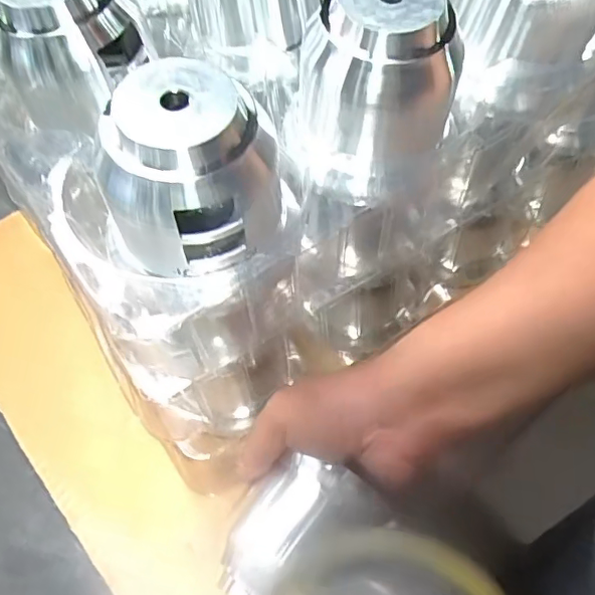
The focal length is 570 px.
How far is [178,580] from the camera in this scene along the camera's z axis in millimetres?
333

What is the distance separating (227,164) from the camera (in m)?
0.20

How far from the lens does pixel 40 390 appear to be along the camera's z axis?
395mm

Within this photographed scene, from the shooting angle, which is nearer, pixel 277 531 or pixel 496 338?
pixel 496 338

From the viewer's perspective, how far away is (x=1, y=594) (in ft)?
1.10

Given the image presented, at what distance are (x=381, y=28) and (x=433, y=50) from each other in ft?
0.08

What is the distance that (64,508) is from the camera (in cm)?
36.1

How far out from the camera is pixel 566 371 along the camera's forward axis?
251mm

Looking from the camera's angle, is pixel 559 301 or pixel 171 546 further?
pixel 171 546

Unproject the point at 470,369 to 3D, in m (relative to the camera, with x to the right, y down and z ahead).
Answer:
(0.078, 0.032, 0.253)

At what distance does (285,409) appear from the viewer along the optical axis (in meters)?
0.28

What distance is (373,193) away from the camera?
0.28m

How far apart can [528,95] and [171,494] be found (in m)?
0.32

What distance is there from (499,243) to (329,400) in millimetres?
205

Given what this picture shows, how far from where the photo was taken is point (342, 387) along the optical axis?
0.887ft

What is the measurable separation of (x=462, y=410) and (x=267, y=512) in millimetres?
112

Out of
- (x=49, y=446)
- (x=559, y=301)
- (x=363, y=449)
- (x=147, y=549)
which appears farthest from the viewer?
(x=49, y=446)

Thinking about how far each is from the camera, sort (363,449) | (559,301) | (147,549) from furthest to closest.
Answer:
1. (147,549)
2. (363,449)
3. (559,301)

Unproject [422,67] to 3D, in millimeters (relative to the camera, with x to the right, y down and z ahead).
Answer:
(52, -95, 235)

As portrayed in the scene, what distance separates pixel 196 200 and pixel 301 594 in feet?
0.60

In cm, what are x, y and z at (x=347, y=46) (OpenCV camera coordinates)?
(2.1, -10.5, 23.6)

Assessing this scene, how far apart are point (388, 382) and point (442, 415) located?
0.03 meters

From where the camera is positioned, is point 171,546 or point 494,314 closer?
point 494,314
